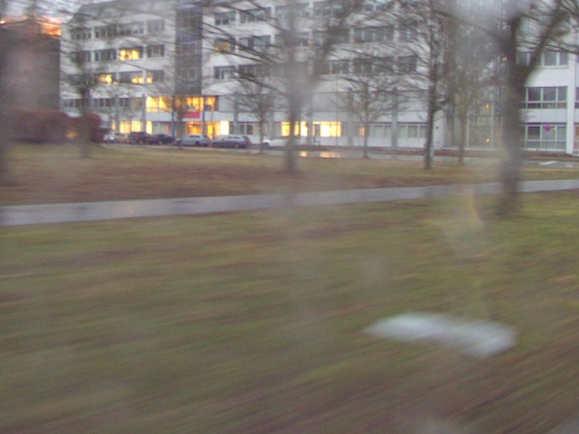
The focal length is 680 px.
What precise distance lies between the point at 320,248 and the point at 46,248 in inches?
125

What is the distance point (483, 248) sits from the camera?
8.61 metres

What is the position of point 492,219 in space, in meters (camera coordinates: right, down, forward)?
(3.22, 0.01, 11.80)

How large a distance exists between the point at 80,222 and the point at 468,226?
18.8 ft

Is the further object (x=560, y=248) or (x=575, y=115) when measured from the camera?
(x=575, y=115)

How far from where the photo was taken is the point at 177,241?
8.37 meters

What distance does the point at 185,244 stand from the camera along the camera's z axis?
8.24 m

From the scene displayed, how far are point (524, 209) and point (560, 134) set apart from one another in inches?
2492

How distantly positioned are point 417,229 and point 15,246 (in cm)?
563

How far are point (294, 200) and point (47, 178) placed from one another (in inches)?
286

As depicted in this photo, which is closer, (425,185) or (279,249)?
(279,249)

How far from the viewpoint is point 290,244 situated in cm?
858

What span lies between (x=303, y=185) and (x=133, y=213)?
7536 mm

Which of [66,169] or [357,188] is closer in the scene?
[357,188]

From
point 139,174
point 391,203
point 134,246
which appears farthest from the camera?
point 139,174

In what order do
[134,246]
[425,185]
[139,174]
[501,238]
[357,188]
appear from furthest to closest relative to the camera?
1. [139,174]
2. [425,185]
3. [357,188]
4. [501,238]
5. [134,246]

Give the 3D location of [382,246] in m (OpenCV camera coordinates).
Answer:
(1.08, 0.32, 8.46)

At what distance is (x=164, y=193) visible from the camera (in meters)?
14.6

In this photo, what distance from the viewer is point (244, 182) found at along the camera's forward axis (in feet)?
60.8

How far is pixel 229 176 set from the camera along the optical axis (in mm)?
20675

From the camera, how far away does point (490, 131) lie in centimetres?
7963

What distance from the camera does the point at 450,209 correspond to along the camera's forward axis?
13375mm

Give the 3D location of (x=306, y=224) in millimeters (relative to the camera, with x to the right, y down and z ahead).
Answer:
(226, 103, 10212)
